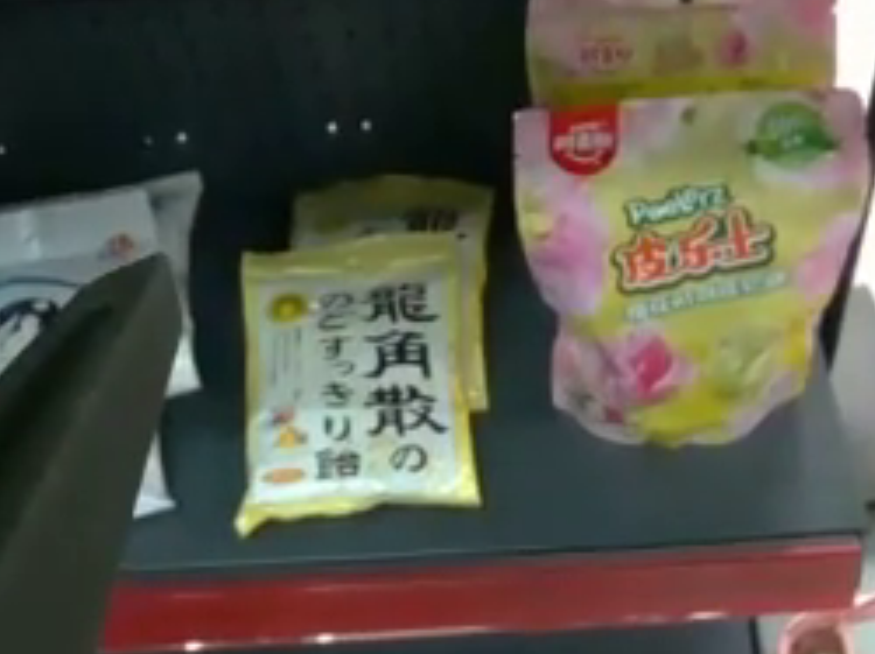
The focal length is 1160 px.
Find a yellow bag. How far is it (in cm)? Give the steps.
Pixel: (358, 421)
Edges: (250, 389), (456, 374)
Size in the image = sqrt((456 - 250)**2 + (389 - 374)**2) = 207 px
Real size ~ 11.6 cm
Distance = focal length * real size / size in the image = 1160 * 11.6 / 207 = 65.0 cm
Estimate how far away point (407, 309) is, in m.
0.682
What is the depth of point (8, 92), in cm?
71.4
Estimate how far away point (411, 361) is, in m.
0.661
